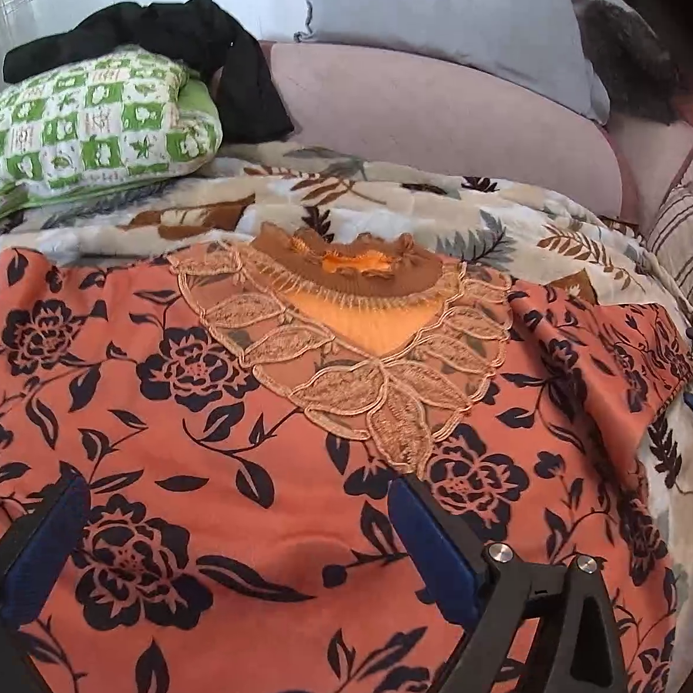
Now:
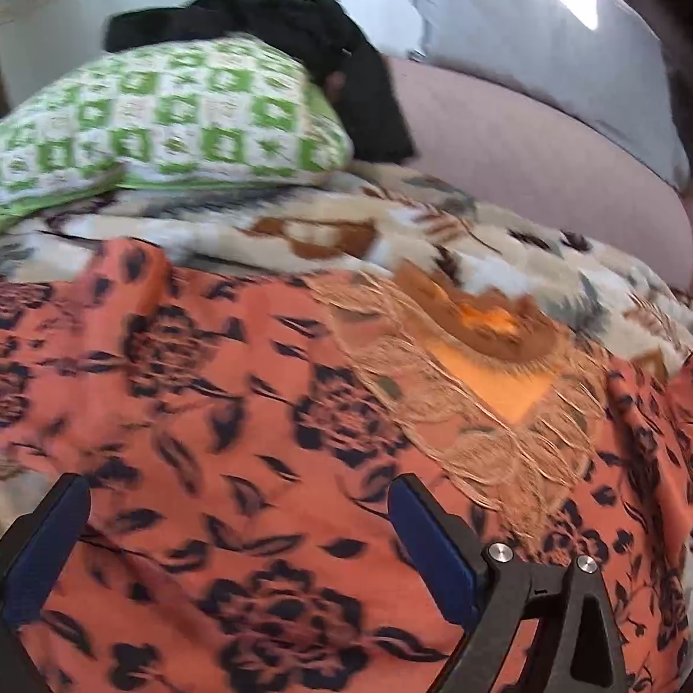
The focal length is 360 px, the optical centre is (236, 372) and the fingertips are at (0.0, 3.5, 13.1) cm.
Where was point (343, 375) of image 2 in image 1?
[194, 333]
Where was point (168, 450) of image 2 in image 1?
[37, 414]
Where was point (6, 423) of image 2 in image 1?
out of view
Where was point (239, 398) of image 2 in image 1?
[97, 365]
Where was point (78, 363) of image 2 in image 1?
out of view
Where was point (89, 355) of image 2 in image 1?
out of view
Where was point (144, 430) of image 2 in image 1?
[20, 400]
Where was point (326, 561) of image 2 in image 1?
[159, 493]
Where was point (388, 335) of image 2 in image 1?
[240, 291]
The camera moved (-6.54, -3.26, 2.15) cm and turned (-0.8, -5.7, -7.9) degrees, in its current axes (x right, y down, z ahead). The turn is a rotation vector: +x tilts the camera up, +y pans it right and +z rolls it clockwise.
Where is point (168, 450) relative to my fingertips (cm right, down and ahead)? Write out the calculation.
Same point in image 1: (37, 414)
Lens distortion: too large to triangulate
Estimated depth ≈ 17.4 cm
Right of the camera ≈ -3.4 cm
Down from the camera ≈ 3.9 cm
From the fingertips = (right, down, depth) - fingertips = (-3.4, 3.9, 17.4) - (0.0, 3.5, 13.1) = (-3.4, 0.4, 4.3) cm
Between the fingers? no
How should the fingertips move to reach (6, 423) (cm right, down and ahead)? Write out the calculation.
Same point in image 1: out of view, so can't triangulate
Estimated depth ≈ 19.3 cm
Right of the camera ≈ -14.5 cm
Down from the camera ≈ 3.2 cm
From the fingertips = (right, down, depth) - fingertips = (-14.5, 3.2, 19.3) - (0.0, 3.5, 13.1) = (-14.5, -0.3, 6.2) cm
Between the fingers? no
